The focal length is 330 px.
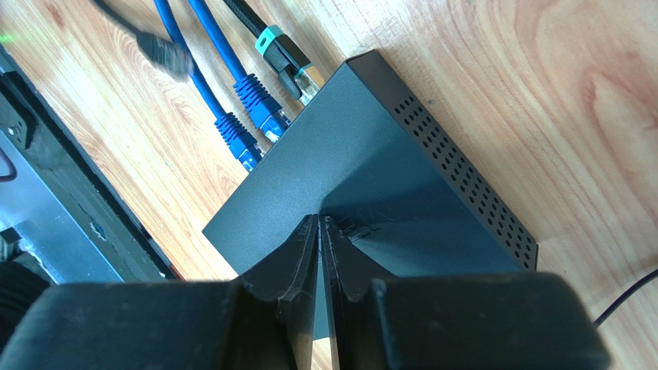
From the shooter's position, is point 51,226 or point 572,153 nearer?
point 572,153

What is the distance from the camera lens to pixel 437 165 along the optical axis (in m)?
0.11

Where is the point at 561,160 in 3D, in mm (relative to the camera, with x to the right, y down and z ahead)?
(81, -8, 112)

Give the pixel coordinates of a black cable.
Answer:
[281, 56]

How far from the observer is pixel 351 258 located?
0.09 meters

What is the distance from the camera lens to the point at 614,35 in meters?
0.09

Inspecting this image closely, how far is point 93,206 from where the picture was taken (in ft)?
1.22

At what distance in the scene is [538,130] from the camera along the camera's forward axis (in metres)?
0.11

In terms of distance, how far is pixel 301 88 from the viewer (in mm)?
128

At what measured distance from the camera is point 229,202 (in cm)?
18.3

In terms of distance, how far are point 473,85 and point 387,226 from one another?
6.0cm

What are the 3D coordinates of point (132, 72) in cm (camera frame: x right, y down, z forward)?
(-12.7, -7.4, 21.8)

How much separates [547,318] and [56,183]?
0.50m

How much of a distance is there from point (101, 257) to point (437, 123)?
0.48 m

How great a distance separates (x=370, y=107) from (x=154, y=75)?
6.35 inches

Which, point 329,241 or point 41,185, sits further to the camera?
point 41,185

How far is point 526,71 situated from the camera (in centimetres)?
10.5

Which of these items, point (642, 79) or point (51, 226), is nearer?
point (642, 79)
